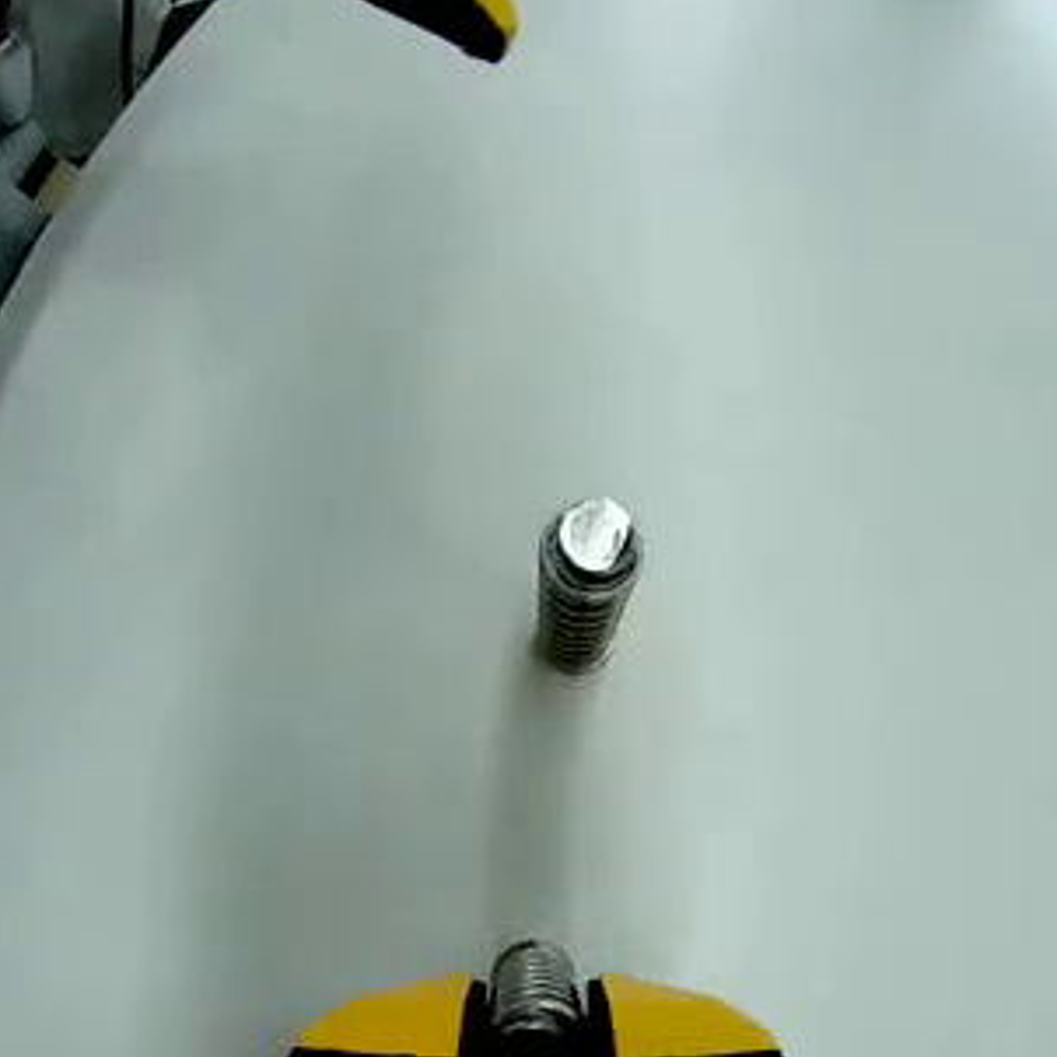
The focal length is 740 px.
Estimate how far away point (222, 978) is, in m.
0.141
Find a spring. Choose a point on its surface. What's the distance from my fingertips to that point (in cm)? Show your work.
Where the fingertips would meet: pixel (563, 974), depth: about 12.5 cm
Spring: pixel (593, 547), depth: about 10.6 cm
Forward = object depth - fingertip depth = 10.6 - 12.5 = -1.9 cm
Right of the fingertips: about 0.3 cm
Down from the fingertips: about -7.5 cm
Straight-line distance = sqrt(forward^2 + right^2 + down^2) = sqrt((-1.9)^2 + 0.3^2 + (-7.5)^2) = 7.7 cm
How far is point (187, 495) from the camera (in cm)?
17.1
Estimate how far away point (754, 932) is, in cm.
14.6
